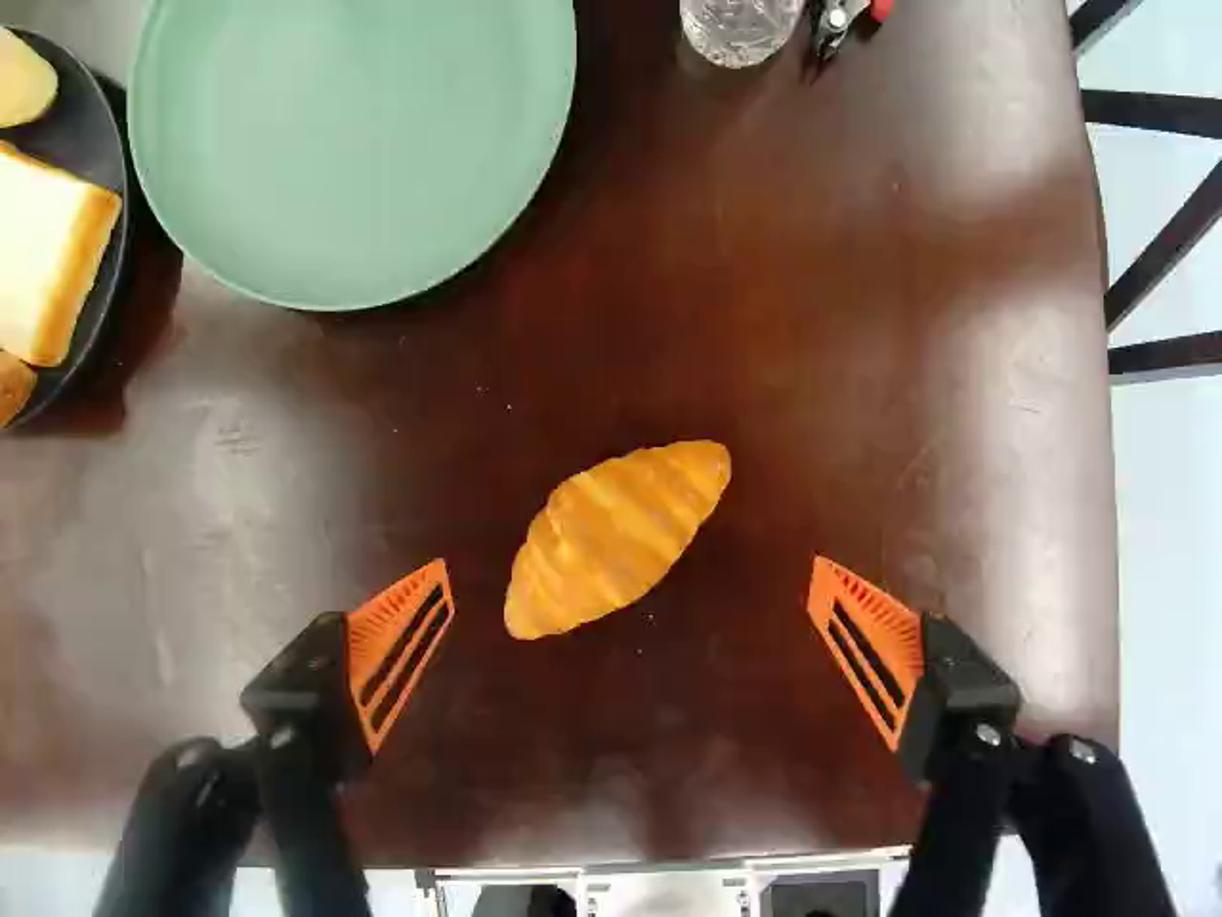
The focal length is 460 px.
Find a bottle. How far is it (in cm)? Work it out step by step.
Position in the image: (736, 33)
Opposite edges: (686, 34), (789, 34)
Apparent size = 789 - 686 = 103 px
Physical size ≈ 5.1 cm
Depth = focal length · physical size / apparent size = 460 · 5.1 / 103 = 22.8 cm
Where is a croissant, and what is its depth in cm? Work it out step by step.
Position in the image: (608, 533)
Opposite edges: (511, 582), (728, 482)
Apparent size = √((728 - 511)² + (582 - 482)²) = 239 px
Physical size ≈ 11.8 cm
Depth = focal length · physical size / apparent size = 460 · 11.8 / 239 = 22.7 cm
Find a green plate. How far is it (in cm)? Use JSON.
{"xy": [337, 151], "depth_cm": 24.1}
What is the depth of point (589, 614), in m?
0.220
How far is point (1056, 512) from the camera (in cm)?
23.5
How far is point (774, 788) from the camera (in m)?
0.252
